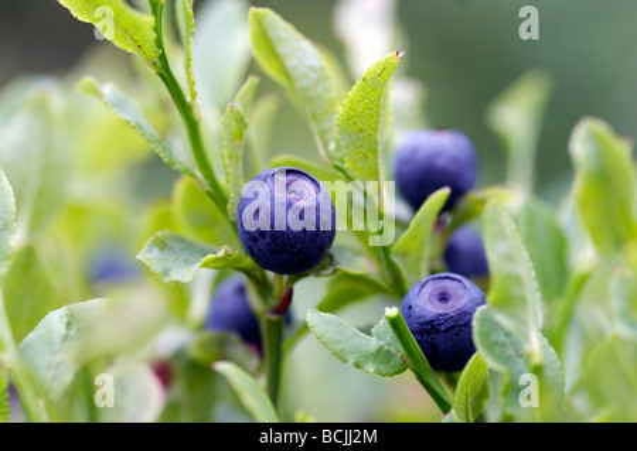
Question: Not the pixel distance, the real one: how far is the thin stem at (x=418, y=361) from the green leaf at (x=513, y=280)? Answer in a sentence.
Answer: The thin stem at (x=418, y=361) and the green leaf at (x=513, y=280) sit about 10 millimeters from each other.

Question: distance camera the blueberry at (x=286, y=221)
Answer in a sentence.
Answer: The distance between the camera and the blueberry at (x=286, y=221) comes out to 102 millimeters.

